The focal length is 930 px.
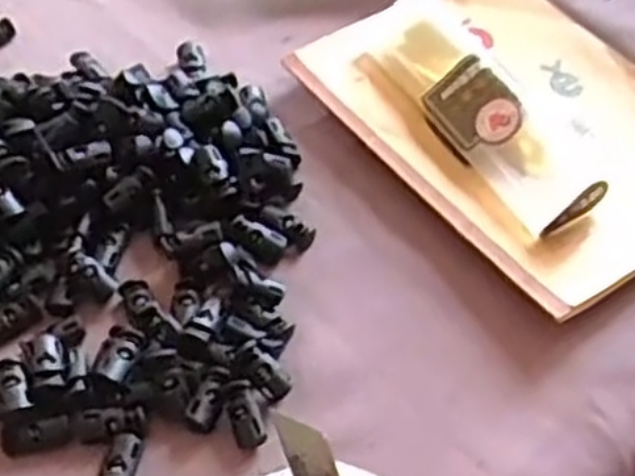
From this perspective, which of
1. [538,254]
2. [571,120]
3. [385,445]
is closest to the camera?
[385,445]

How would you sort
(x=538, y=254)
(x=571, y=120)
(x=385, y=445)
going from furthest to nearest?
(x=571, y=120) > (x=538, y=254) > (x=385, y=445)

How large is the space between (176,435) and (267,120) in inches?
6.75

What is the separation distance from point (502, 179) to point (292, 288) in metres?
0.11

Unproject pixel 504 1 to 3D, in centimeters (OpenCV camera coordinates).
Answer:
(10.4, -13.1, 52.1)

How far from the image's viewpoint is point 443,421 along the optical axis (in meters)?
0.38

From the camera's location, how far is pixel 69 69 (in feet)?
1.67

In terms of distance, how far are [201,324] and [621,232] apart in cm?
19.6

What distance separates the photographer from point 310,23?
533mm

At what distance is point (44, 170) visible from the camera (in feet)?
1.43

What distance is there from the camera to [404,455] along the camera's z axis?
0.37 m

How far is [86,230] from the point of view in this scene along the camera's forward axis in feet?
1.43

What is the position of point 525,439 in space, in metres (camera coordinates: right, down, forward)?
(0.086, 0.083, 0.374)

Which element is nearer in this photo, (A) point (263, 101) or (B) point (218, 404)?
(B) point (218, 404)

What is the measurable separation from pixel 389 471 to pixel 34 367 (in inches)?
5.94

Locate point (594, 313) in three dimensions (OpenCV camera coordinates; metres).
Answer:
(0.123, 0.033, 0.402)

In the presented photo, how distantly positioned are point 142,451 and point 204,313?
65 mm

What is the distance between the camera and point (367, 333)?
40.8 cm

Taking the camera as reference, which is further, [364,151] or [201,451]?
[364,151]

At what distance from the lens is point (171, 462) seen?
376 millimetres

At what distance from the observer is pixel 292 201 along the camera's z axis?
1.491ft

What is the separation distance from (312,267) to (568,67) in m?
0.18
